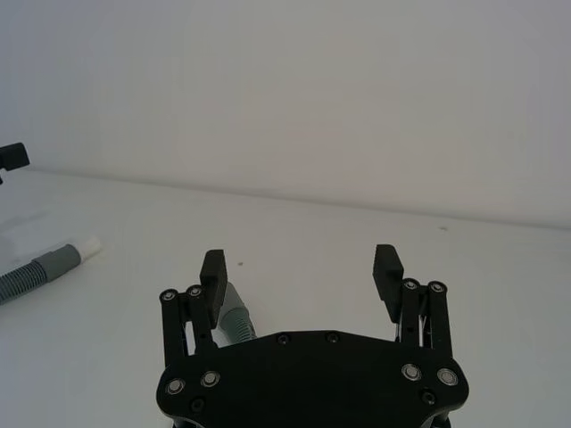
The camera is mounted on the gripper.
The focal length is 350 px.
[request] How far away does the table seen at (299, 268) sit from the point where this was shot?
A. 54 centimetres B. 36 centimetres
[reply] B
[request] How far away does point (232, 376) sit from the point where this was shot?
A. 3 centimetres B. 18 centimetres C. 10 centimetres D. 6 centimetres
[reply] C
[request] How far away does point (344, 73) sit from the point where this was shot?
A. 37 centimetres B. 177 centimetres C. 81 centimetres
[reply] A
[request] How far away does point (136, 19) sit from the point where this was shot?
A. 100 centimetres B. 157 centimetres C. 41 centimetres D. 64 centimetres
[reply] C
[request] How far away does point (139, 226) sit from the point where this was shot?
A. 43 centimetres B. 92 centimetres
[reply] A
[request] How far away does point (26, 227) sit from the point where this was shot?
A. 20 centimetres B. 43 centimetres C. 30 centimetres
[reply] B
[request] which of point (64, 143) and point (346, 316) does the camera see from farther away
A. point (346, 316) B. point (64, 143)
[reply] B
